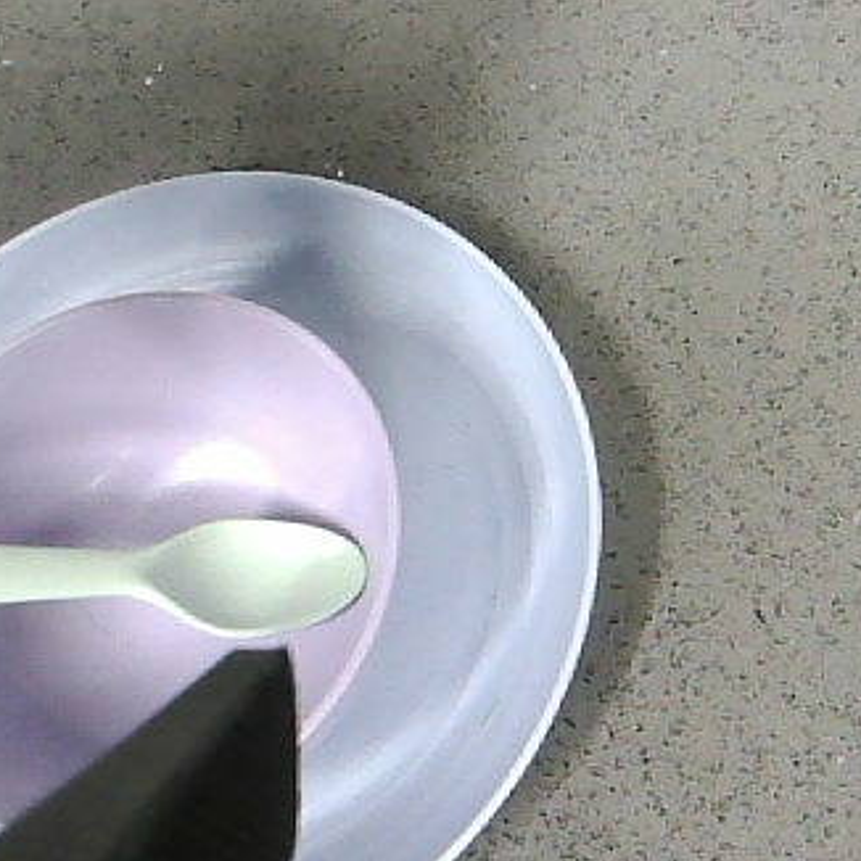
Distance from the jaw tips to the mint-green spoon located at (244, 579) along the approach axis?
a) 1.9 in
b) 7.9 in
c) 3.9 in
b)
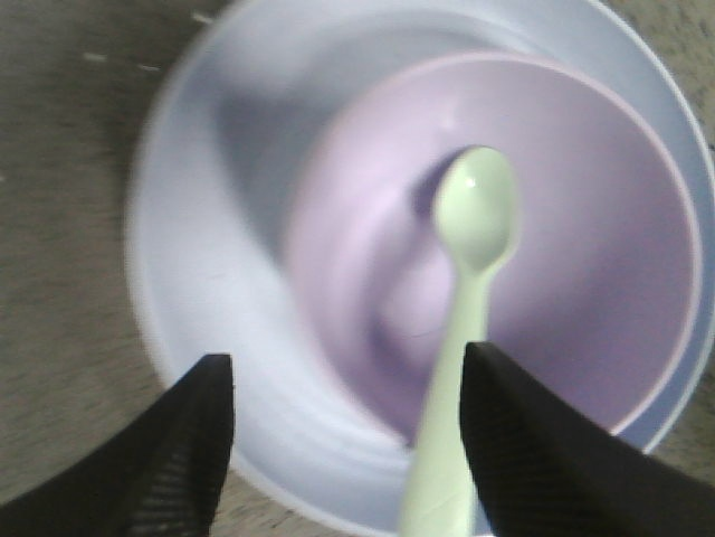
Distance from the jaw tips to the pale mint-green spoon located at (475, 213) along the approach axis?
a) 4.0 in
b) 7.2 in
a)
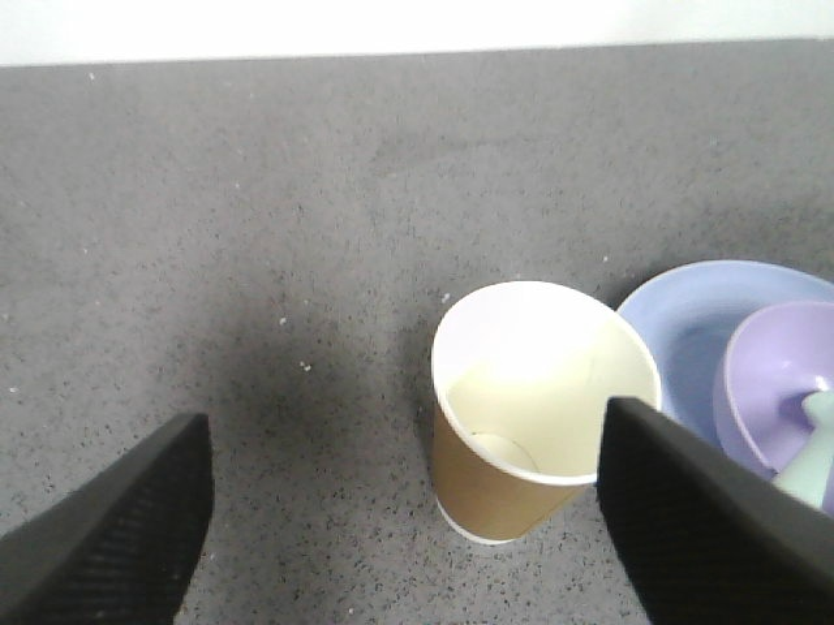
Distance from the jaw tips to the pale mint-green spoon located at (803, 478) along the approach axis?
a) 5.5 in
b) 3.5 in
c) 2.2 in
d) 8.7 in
a)
